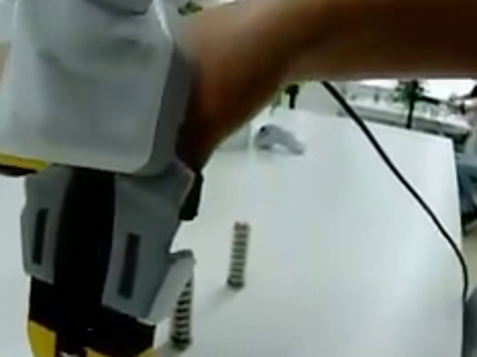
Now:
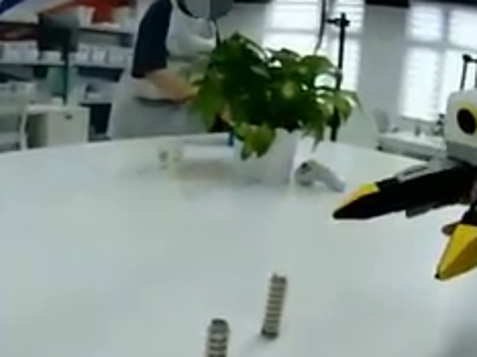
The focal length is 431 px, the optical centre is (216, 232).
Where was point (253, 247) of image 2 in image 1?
[214, 209]
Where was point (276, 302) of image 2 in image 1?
[240, 251]
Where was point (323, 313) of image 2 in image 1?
[287, 263]
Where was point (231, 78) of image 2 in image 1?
hidden
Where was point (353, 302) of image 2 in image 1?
[318, 253]
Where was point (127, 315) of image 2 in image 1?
hidden
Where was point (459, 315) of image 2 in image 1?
[425, 261]
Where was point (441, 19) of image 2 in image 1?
out of view
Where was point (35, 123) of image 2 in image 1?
out of view
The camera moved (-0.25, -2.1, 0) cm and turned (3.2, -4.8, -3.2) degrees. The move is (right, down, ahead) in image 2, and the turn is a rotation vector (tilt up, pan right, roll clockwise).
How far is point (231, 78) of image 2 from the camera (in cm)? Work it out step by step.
In image 1: hidden, so can't triangulate
Depth ≈ 87.3 cm
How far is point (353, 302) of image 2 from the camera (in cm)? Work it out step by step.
In image 1: (318, 253)
Lens distortion: too large to triangulate
Depth ≈ 43.7 cm
